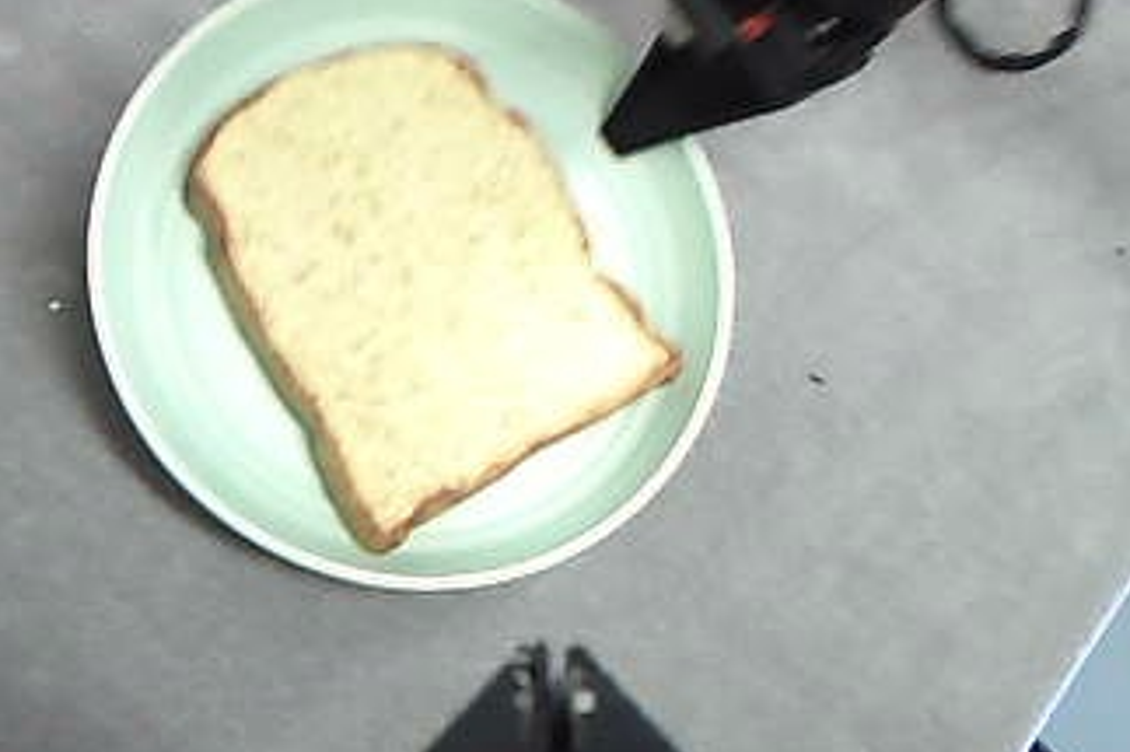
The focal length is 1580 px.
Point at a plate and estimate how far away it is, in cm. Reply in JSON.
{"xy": [201, 403], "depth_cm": 51.0}
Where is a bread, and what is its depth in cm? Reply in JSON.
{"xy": [428, 309], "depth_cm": 52.8}
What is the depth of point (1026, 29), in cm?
69.9
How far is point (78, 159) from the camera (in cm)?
56.4
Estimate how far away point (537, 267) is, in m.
0.545
